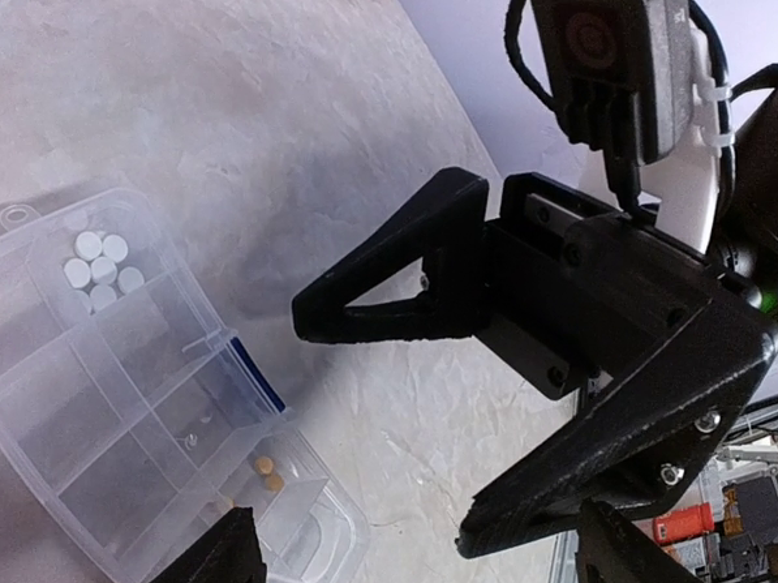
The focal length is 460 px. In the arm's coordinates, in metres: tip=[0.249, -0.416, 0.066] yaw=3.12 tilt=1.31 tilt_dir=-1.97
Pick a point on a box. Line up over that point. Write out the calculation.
Box: pixel (138, 416)
Spot straight below the gripper: (418, 531)
Offset right in the picture: about -0.048 m
Offset up in the picture: about 0.024 m
Picture right, in the arm's axes = (cos(yaw), sin(yaw)) = (cos(3.12), sin(3.12)) = (-1.000, 0.022)
Picture up, in the arm's axes = (-sin(yaw), cos(yaw)) = (-0.022, -1.000)
Move = offset right * picture right + offset up * picture up = -0.048 * (-1.000, 0.022) + 0.024 * (-0.022, -1.000) = (0.047, -0.025) m
New position = tip + move = (0.249, -0.416) + (0.047, -0.025) = (0.296, -0.441) m
Length of the move = sqrt(0.047^2 + (-0.025)^2) = 0.053 m
Lined up before the move (within 0.02 m)? 0.053 >= 0.02, so no
